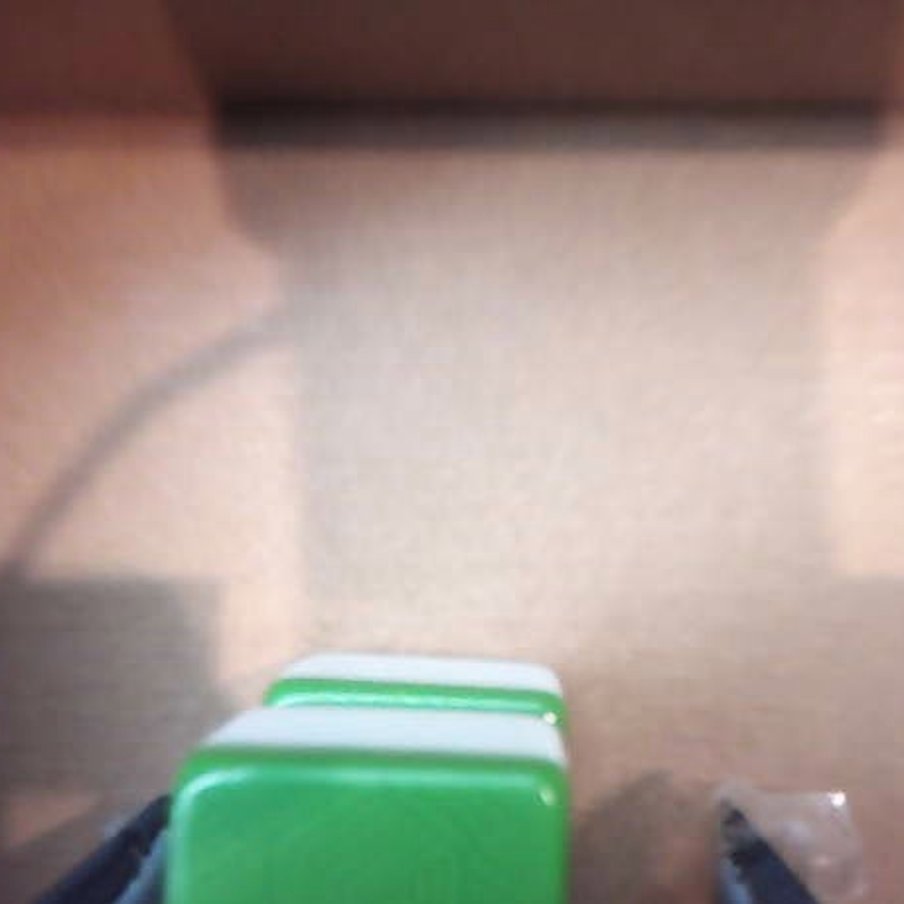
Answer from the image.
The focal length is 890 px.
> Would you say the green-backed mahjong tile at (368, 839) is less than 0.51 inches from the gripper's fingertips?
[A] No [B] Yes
[A] No
